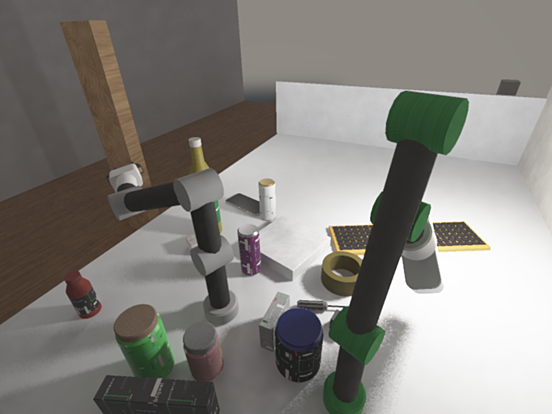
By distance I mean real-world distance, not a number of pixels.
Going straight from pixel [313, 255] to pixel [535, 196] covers 89 cm.
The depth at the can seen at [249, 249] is 71 cm.
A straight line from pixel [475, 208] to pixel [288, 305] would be 80 cm long.
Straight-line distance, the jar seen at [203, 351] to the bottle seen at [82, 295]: 33 cm.
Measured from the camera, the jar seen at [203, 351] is 49 cm away.
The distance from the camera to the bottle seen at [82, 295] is 63 cm.
